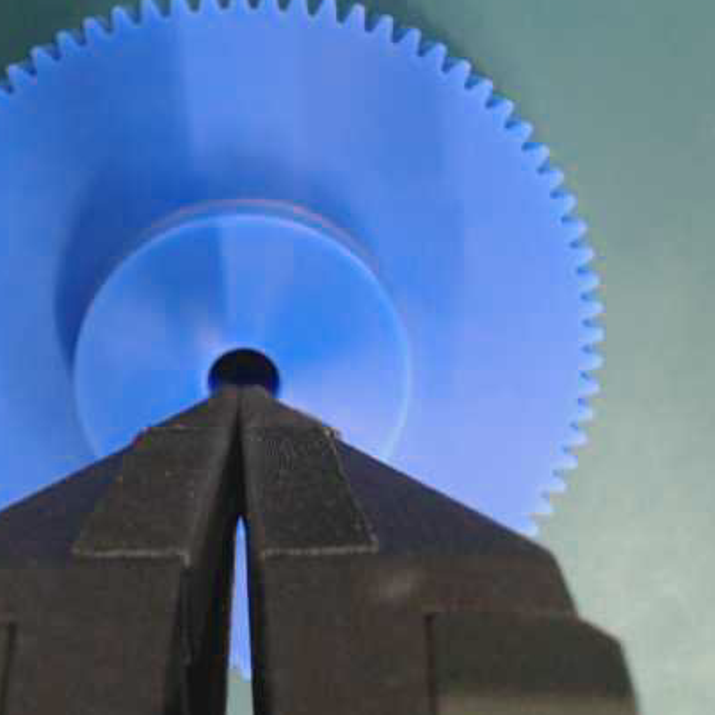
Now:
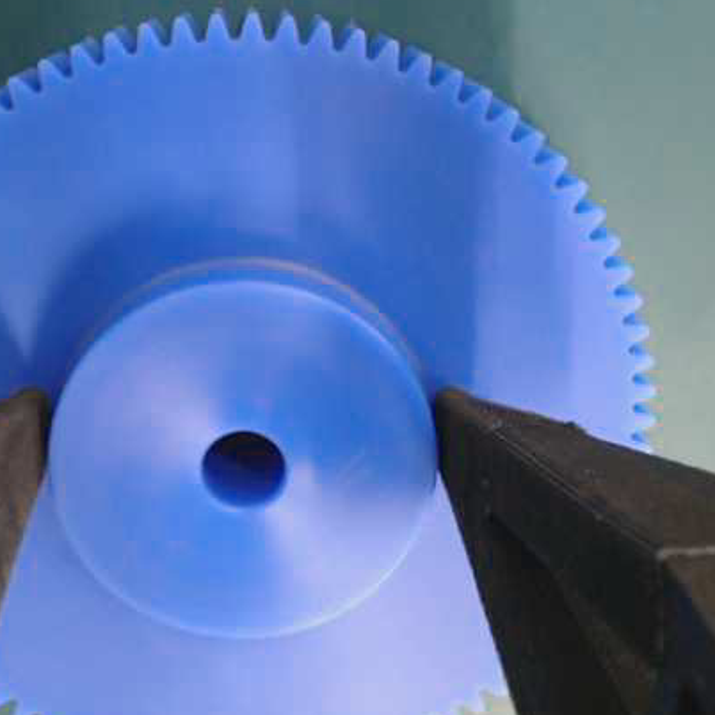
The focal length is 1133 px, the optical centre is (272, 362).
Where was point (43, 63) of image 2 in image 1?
[62, 29]
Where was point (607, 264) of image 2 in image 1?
[553, 195]
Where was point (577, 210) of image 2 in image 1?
[524, 148]
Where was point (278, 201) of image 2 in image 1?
[265, 144]
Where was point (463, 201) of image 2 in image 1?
[424, 141]
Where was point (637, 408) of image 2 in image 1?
[585, 322]
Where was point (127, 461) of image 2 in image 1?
[139, 370]
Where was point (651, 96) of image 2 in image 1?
[587, 51]
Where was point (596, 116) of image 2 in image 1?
[540, 69]
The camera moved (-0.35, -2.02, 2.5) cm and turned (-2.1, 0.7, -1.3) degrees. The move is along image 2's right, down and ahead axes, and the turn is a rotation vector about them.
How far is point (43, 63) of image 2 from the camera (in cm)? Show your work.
Same point in image 1: (62, 29)
Lens distortion: small
With the camera's turn undone = (62, 29) rotated by (2.1, -0.7, 1.3) degrees = (53, -22)
Parallax in y = -22 - 63 = -85 px
Pixels from centre = -22 - 362 = -384 px
Depth = (focal length * move down - pixels from centre * move ahead) / parallax = (1133 * (-2.02) - (-384) * 2.5) / (-85) = (-2288.66 - (-960)) / (-85) = -1328.66 / (-85) = 15.6 cm
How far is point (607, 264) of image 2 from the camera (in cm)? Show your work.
Same point in image 1: (553, 195)
Lens distortion: small
With the camera's turn undone = (553, 195) rotated by (2.1, -0.7, 1.3) degrees = (544, 159)
Parallax in y = 159 - 264 = -105 px
Pixels from centre = 159 - 362 = -203 px
Depth = (focal length * move down - pixels from centre * move ahead) / parallax = (1133 * (-2.02) - (-203) * 2.5) / (-105) = (-2288.66 - (-507.5)) / (-105) = -1781.16 / (-105) = 17.0 cm
